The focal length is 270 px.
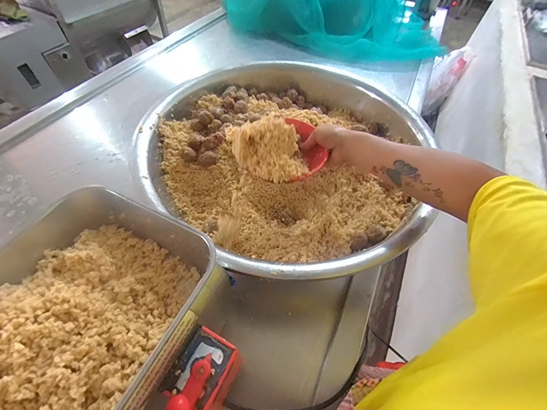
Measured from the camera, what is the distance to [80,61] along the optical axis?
1758 mm

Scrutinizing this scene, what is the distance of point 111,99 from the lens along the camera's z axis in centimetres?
92.6

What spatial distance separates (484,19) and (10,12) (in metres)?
2.896

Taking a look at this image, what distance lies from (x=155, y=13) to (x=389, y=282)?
2.534 meters

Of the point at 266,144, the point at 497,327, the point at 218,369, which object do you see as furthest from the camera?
the point at 266,144

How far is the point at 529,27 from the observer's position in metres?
1.623

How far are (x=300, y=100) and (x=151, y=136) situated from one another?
410mm

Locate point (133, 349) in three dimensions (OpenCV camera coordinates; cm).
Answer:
(-13.0, 13.3, 25.1)

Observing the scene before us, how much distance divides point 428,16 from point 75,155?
5.933 ft

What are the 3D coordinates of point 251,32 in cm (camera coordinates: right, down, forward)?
(-9.9, -78.8, 124.1)

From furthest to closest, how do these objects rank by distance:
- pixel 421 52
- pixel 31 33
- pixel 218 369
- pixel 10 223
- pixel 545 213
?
pixel 31 33 > pixel 421 52 > pixel 10 223 > pixel 218 369 > pixel 545 213

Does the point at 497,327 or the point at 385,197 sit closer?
the point at 497,327

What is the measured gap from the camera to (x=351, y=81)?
707 mm

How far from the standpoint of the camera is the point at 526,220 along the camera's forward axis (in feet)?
0.879

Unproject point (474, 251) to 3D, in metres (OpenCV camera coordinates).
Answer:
(0.230, 0.053, 0.312)

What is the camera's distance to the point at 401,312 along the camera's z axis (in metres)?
1.166

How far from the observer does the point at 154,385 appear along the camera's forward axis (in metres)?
0.300

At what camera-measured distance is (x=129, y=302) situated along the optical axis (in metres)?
0.290

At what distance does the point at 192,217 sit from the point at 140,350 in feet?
1.152

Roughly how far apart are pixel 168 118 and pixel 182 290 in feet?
1.458

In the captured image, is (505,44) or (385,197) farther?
(505,44)

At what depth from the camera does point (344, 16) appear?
131.5cm

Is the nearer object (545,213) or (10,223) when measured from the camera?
(545,213)
